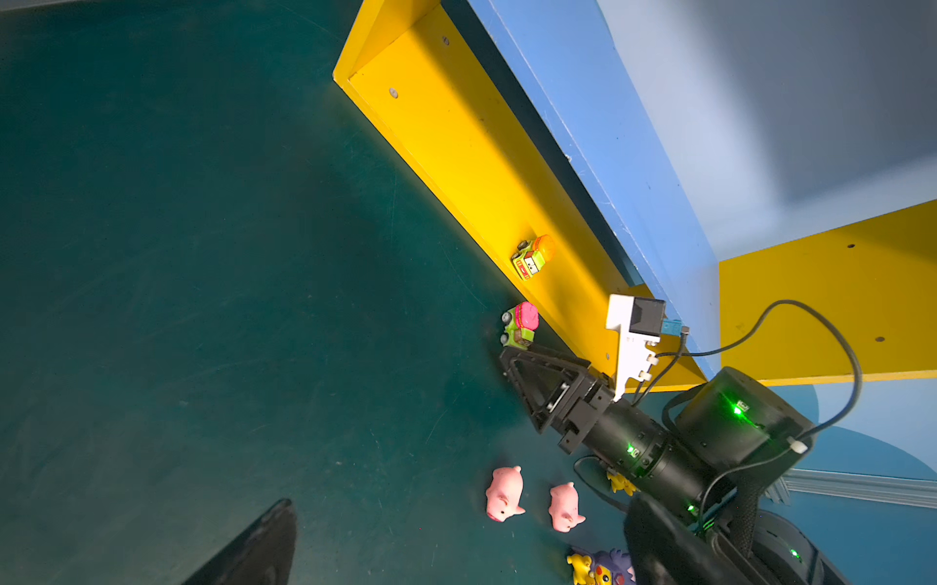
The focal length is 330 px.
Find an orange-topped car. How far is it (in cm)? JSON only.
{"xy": [533, 257], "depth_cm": 36.5}
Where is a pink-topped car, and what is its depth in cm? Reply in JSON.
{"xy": [520, 325], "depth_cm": 34.5}
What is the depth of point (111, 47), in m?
0.199
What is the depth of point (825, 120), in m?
0.392
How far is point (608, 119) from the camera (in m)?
0.302
